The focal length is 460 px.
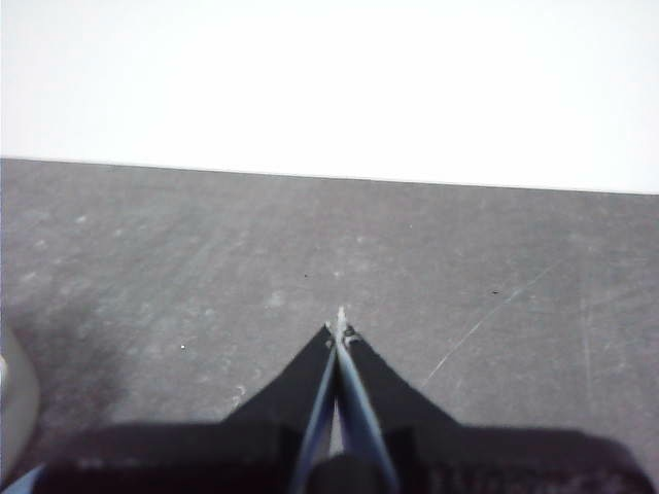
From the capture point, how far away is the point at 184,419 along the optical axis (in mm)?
398

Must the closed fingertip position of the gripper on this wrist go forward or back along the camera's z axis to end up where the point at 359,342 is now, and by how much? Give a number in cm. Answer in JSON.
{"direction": "back", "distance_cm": 1.8}

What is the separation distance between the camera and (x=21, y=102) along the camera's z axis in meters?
0.82

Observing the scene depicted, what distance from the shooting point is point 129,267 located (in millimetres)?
585

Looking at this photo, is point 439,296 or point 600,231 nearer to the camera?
point 439,296

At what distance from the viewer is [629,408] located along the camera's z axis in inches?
15.70

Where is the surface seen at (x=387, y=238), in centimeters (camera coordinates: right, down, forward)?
(6.8, -1.0, 63.3)

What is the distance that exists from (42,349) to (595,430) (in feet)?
1.70

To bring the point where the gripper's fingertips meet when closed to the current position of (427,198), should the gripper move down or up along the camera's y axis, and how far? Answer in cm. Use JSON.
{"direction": "up", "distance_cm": 10.1}

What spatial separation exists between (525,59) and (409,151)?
210 mm

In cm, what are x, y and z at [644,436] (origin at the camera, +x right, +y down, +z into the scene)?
(24.8, 15.5, 37.6)

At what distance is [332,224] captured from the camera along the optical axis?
0.67 m

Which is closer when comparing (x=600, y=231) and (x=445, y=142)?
(x=600, y=231)

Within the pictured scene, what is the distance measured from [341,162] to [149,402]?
0.50 m

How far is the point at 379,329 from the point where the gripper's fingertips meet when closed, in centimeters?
35.9

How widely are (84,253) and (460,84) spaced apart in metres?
0.58

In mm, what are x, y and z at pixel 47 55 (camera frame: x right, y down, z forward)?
(-480, -316, 770)

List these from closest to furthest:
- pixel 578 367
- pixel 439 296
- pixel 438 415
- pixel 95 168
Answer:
1. pixel 438 415
2. pixel 578 367
3. pixel 439 296
4. pixel 95 168

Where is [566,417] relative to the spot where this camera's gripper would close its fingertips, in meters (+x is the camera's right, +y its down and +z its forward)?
(0.193, 0.119, 0.259)

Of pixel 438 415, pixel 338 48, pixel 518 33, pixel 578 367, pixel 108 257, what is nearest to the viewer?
pixel 438 415

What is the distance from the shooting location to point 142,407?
0.41 meters

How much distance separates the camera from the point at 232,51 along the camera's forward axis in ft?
2.37

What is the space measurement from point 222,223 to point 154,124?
0.27 m

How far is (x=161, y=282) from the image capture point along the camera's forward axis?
557 mm

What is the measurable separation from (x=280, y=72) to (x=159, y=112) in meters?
0.23

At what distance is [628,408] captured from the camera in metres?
0.40

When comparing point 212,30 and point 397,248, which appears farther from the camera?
point 212,30
